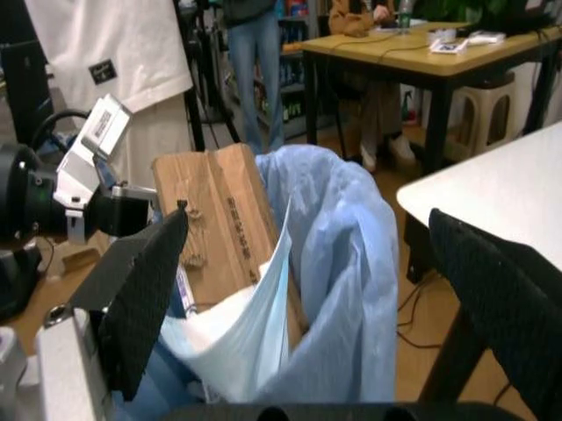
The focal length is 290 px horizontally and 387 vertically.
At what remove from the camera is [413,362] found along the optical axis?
1063 mm

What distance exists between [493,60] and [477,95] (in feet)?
2.911

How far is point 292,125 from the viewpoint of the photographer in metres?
2.732

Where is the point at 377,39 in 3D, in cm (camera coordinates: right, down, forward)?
(52.0, -66.8, 145.3)

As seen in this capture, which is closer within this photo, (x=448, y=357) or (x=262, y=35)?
(x=448, y=357)

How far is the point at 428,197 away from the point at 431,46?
954mm

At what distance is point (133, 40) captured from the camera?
1.972 ft

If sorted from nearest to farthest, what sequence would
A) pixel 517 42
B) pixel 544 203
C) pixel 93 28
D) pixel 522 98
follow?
pixel 544 203 → pixel 93 28 → pixel 517 42 → pixel 522 98

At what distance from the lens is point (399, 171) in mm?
2026

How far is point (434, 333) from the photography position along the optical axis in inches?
44.58

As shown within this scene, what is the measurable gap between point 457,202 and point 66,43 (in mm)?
748

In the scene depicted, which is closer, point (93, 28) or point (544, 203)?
point (544, 203)

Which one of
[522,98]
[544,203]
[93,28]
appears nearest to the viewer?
[544,203]

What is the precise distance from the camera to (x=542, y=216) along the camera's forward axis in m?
0.316

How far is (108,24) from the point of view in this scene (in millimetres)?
584

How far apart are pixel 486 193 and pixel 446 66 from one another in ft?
2.434

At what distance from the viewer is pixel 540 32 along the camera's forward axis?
115.7 cm

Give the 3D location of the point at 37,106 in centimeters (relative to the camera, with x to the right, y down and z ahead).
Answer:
(-118.6, -39.5, 140.0)

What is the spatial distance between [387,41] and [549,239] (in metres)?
1.304

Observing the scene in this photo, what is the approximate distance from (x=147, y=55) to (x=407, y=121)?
2480 millimetres

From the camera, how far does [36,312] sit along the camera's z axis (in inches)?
55.98

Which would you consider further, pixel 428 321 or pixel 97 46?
pixel 428 321

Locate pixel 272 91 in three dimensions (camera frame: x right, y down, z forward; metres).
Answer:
(-0.030, -0.712, 2.226)
